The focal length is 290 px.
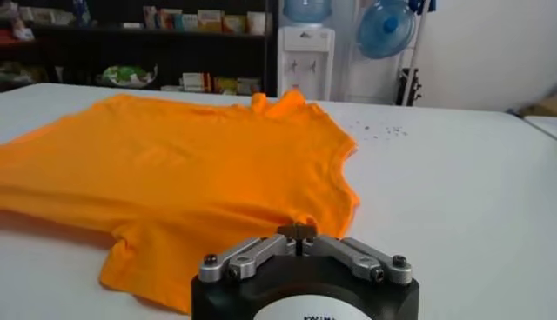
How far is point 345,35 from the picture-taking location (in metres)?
1.75

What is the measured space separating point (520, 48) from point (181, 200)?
7.144 ft

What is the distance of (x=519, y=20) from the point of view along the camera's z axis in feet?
5.33

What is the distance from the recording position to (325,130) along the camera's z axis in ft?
1.71

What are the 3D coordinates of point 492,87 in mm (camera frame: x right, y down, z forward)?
(1350, -474, 1812)

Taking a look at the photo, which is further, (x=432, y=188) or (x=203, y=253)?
(x=432, y=188)

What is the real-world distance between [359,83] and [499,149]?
151.1 cm

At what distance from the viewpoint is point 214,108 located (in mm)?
596

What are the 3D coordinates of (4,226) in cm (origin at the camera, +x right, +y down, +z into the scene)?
(-29.0, 6.8, 29.7)

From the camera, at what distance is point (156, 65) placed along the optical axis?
1982mm

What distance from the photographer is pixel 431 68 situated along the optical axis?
180.3 cm

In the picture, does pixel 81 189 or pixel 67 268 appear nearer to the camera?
pixel 67 268

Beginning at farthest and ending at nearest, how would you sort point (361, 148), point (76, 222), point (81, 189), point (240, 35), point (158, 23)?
point (158, 23) → point (240, 35) → point (361, 148) → point (81, 189) → point (76, 222)

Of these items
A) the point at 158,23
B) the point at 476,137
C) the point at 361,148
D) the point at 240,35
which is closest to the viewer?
the point at 361,148

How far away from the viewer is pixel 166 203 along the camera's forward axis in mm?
331

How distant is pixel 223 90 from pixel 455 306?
185.3cm

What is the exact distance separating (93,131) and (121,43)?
5.907 ft

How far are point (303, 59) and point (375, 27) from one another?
387 mm

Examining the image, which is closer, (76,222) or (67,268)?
(67,268)

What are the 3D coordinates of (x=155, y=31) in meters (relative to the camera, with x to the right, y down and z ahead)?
(-0.754, -0.772, 1.687)

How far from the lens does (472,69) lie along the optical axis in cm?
177.6

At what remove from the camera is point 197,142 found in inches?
18.58

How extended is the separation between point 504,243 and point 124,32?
2035 millimetres
